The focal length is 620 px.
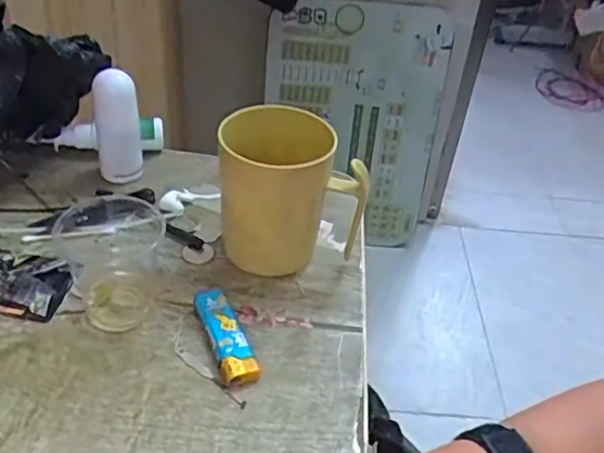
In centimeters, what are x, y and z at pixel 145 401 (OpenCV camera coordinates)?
(-9.7, 10.9, 38.7)

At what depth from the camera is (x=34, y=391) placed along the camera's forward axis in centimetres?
38.5

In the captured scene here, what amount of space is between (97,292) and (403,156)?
3.780 ft

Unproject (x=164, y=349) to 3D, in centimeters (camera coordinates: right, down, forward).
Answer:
(-9.2, 8.3, 41.8)

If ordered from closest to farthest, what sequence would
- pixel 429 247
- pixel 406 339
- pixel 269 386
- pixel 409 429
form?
pixel 269 386
pixel 409 429
pixel 406 339
pixel 429 247

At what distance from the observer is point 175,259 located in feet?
1.592

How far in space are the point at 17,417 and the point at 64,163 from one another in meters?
0.268

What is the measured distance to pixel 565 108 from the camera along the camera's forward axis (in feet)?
8.136

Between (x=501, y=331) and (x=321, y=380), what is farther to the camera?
(x=501, y=331)

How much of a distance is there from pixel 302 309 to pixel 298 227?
0.200 ft

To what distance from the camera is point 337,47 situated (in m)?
1.362

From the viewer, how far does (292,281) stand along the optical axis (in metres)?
0.480

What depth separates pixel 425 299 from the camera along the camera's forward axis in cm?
145.1

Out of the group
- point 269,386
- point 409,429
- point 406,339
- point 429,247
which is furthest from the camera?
point 429,247

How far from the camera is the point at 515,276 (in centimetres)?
159.2

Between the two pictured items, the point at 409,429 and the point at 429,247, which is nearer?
the point at 409,429

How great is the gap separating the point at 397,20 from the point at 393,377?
0.778 meters

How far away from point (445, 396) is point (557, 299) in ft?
1.476

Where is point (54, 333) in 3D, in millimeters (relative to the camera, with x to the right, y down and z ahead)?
(-167, 72, 420)

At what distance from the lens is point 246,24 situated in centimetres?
128.3

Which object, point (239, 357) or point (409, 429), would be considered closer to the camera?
point (239, 357)

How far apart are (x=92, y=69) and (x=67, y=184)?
0.104m

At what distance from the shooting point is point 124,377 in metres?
0.398
